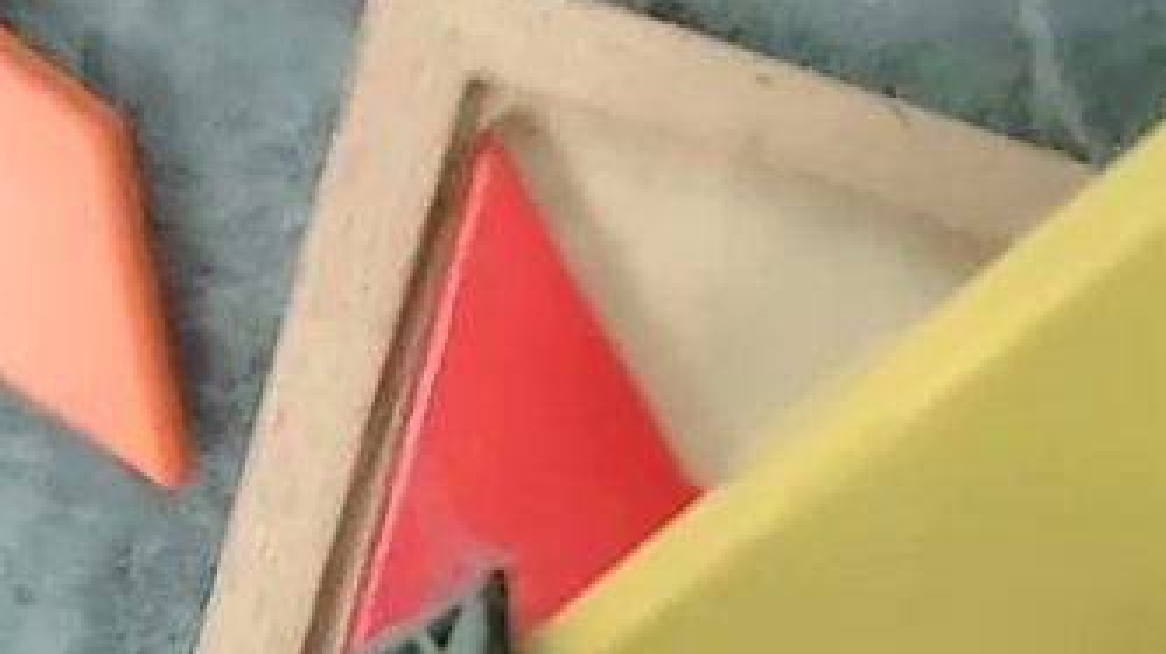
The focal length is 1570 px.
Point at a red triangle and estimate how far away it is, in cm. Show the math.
Pixel: (526, 470)
Edge pixels: (409, 390), (674, 459)
Size in pixels = √((674 − 409)² + (459 − 390)²) = 274 px
True size ≈ 2.7 cm
Distance = focal length × true size / size in pixels = 1570 × 2.7 / 274 = 15.5 cm
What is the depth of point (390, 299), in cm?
15.4
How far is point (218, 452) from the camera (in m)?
0.160
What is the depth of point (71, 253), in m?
0.145
